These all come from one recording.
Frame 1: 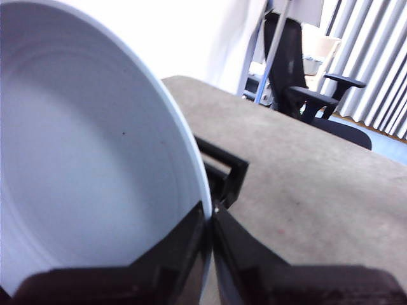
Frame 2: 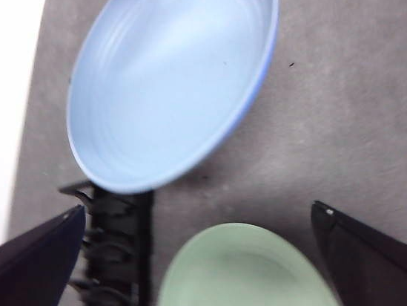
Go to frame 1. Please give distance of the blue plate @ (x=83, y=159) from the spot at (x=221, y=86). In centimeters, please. 123.1
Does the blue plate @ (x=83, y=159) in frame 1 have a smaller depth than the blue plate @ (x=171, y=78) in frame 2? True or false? True
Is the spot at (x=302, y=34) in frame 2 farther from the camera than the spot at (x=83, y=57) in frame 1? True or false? True
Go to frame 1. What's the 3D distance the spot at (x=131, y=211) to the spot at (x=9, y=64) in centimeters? 9.9
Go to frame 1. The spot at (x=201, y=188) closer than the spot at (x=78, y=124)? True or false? True
